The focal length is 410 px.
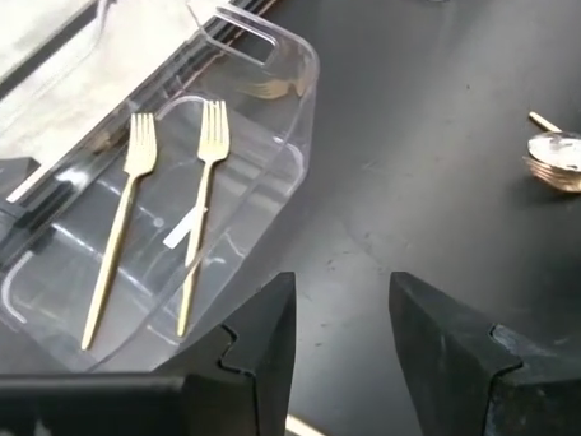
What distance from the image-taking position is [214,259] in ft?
1.020

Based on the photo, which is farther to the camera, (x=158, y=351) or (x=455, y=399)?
(x=158, y=351)

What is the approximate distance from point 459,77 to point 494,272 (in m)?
0.181

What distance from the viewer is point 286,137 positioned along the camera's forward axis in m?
0.348

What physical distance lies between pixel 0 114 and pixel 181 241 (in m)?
1.584

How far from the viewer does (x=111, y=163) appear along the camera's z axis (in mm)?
353

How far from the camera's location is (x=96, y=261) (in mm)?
319

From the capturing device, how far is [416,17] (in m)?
0.397

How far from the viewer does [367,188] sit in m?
0.325

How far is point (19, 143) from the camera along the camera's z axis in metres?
0.345

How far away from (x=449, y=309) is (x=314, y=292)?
21.7 centimetres

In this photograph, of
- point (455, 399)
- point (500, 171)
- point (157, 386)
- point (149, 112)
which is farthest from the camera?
point (149, 112)

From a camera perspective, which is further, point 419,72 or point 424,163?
point 419,72

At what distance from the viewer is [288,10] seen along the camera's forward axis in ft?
1.367

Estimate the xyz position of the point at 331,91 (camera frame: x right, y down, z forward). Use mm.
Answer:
(37, -114, 369)

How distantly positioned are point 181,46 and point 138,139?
3.83 inches

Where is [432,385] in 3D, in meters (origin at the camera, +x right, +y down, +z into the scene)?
(0.027, 0.032, 0.078)

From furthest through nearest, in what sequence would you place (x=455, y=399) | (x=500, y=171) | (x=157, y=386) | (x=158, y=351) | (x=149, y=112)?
(x=149, y=112) → (x=500, y=171) → (x=158, y=351) → (x=455, y=399) → (x=157, y=386)

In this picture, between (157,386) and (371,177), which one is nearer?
(157,386)

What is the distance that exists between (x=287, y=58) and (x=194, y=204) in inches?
5.26

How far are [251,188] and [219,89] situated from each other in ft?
0.351

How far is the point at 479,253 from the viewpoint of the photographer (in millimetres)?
294

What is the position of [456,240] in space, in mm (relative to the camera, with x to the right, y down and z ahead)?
(123, 16, 300)
